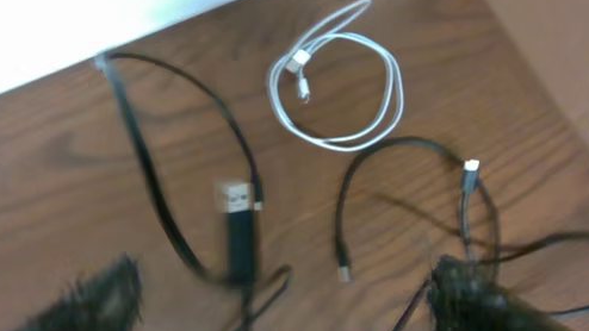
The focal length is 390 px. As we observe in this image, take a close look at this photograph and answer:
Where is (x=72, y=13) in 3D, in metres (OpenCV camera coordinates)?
(-0.187, -0.128, 0.312)

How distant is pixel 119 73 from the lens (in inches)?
14.57

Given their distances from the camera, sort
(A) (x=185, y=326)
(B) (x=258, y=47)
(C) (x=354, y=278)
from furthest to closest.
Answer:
(B) (x=258, y=47) > (C) (x=354, y=278) > (A) (x=185, y=326)

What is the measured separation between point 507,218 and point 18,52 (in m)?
0.46

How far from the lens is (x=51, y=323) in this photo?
64 mm

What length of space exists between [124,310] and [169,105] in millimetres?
306

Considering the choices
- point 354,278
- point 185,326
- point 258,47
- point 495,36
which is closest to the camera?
point 185,326

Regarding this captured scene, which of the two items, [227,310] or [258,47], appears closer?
[227,310]

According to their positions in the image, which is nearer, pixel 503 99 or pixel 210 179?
pixel 210 179

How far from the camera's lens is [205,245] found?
339 mm

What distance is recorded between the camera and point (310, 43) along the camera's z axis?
39.5 cm

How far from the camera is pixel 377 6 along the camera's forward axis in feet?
1.36

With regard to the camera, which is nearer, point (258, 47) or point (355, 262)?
point (355, 262)

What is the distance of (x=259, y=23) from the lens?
15.62 inches

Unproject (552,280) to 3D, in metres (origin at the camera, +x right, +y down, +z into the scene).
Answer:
(0.232, 0.104, 0.360)

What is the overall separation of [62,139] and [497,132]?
41.9 cm

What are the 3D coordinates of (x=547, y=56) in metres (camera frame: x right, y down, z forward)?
(0.251, -0.108, 0.392)

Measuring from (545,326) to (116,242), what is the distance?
0.34 metres

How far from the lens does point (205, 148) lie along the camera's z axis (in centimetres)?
36.0

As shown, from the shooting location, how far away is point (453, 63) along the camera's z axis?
405 mm

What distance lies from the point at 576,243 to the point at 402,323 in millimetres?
183

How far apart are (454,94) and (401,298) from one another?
0.21 metres

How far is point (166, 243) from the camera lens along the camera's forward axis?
0.34 meters
